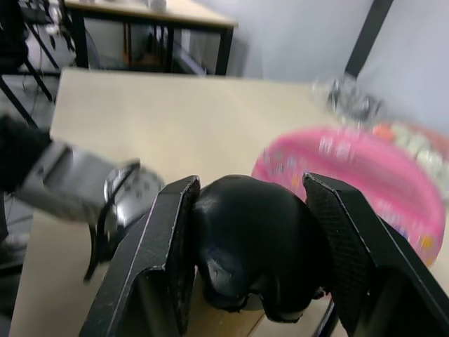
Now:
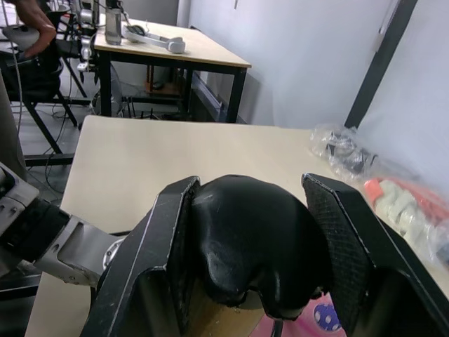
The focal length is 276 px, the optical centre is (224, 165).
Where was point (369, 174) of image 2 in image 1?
[376, 120]
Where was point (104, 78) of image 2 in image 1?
[79, 40]
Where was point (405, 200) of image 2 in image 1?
[420, 141]
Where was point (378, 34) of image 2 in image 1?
out of view
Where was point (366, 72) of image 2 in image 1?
[363, 20]
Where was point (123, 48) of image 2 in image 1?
[97, 6]
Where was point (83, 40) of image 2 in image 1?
[50, 0]
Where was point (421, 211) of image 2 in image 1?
[437, 151]
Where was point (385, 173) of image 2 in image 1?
[393, 117]
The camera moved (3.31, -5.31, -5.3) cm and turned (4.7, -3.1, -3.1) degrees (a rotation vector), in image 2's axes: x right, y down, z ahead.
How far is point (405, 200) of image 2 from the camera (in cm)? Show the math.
Same point in image 1: (420, 141)
Lens distortion: small
With the camera's turn undone = (420, 141) rotated by (-4.7, 3.1, 3.1) degrees = (443, 175)
Shift in x = 443 − 405 = 38 px
Pixels from centre = 443 − 224 = 219 px
Depth = (focal length × move right − pixels from centre × move ahead) ÷ shift = (276 × 3.31 − 219 × (-5.3)) ÷ 38 = (913.56 − (-1160.7)) ÷ 38 = 2074.26 ÷ 38 = 54.6 cm
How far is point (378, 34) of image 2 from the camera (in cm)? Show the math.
Same point in image 1: out of view, so can't triangulate
Depth by eye ≈ 93.8 cm
